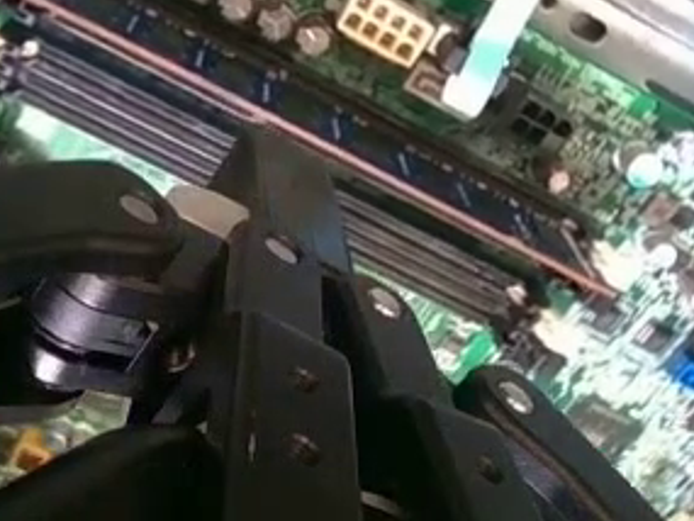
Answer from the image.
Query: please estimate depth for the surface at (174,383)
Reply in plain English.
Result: The camera sees the surface at (174,383) at a depth of 108 mm.
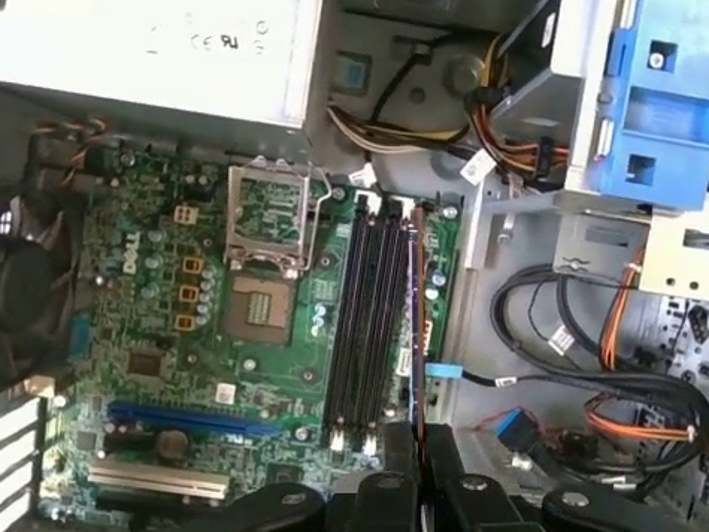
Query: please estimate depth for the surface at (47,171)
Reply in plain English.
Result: The camera sees the surface at (47,171) at a depth of 321 mm.
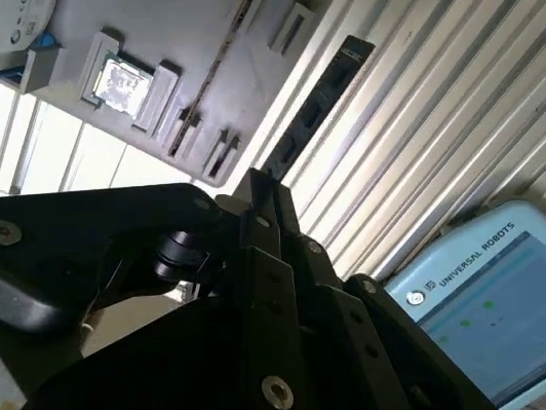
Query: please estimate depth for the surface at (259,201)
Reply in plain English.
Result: The camera sees the surface at (259,201) at a depth of 130 mm.
